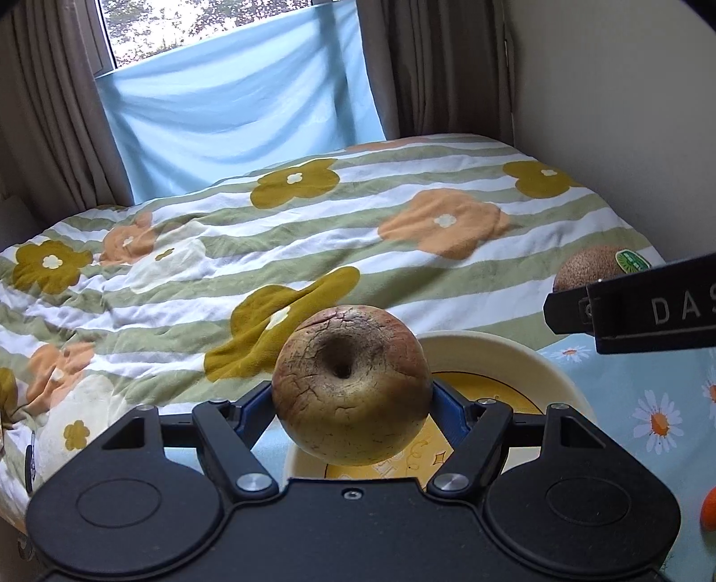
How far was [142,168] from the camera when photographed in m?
1.158

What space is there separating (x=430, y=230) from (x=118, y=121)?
1337 millimetres

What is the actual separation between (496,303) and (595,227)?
331 millimetres

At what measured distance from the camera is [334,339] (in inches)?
5.11

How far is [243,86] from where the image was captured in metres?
1.048

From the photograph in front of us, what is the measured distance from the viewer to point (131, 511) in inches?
1.73

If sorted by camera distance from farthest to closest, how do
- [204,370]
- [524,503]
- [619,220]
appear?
1. [619,220]
2. [204,370]
3. [524,503]

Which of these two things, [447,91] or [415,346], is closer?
[415,346]

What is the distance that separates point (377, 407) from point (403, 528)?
64mm

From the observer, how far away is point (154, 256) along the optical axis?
0.803m

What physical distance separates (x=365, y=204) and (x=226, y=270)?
36.5 centimetres

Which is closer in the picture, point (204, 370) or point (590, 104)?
point (204, 370)

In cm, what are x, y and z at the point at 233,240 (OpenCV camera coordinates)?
(-29.1, -17.2, 76.9)

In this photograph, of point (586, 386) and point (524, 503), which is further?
point (586, 386)

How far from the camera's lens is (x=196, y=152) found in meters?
1.182

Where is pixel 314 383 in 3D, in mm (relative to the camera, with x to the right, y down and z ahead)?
(-14, 27, 122)

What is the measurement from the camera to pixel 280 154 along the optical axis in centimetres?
126.7

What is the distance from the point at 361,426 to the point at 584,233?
2.272ft

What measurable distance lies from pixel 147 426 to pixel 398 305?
1.597ft

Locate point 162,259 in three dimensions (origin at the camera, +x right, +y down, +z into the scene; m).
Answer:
(-0.501, -0.133, 0.772)

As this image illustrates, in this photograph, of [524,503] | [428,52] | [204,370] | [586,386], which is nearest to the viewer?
[524,503]

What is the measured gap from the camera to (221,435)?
0.264 feet

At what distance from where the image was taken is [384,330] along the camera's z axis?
13.0 centimetres
